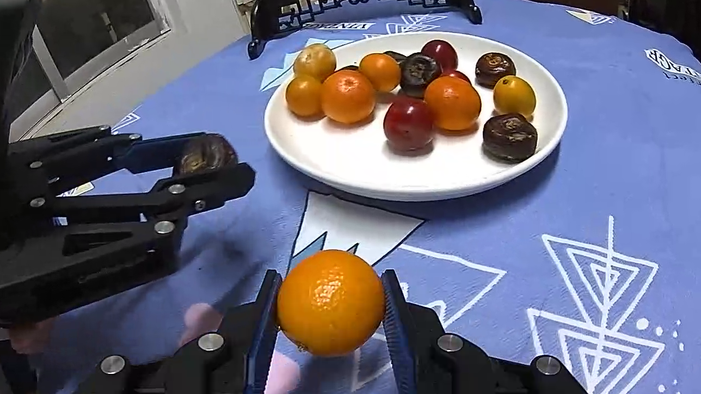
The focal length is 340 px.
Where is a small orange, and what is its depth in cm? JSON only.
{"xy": [331, 302], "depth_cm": 9.8}
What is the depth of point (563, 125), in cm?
18.9
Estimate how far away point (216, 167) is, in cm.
15.8
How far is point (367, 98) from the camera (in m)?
0.27
